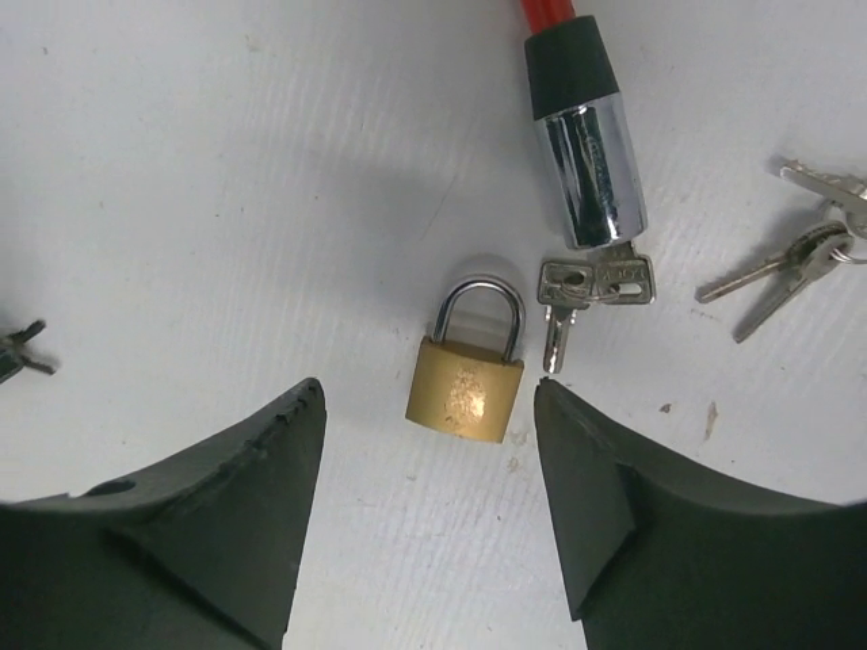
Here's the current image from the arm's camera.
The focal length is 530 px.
Q1. From which side should air be blown at the thin key at x=820, y=263 to move it toward the photo's middle, left or right?
A1. Right.

Q2. Which way must the camera pan, left or right, for the thin key at x=820, y=263 to leave the frame without ever passing the middle?
A2. Left.

